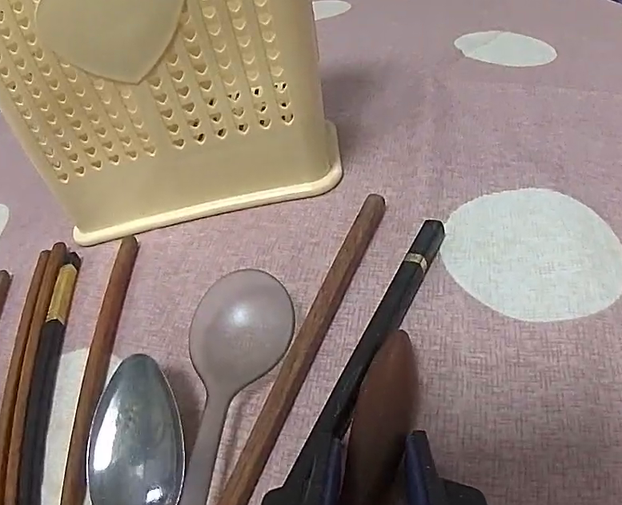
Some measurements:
[request] Camera distance of pixel <120, 49> in mm? No need to be exact. Don't use digits.
[reply] One hundred fifty-eight millimetres.
[request] Camera distance of pixel <434, 440> in mm? No need to be exact. Don't use digits.
[reply] One hundred twenty-four millimetres.
[request] Camera distance of pixel <585, 275> in mm? No need to be exact. Don't use digits.
[reply] One hundred fifty-three millimetres.
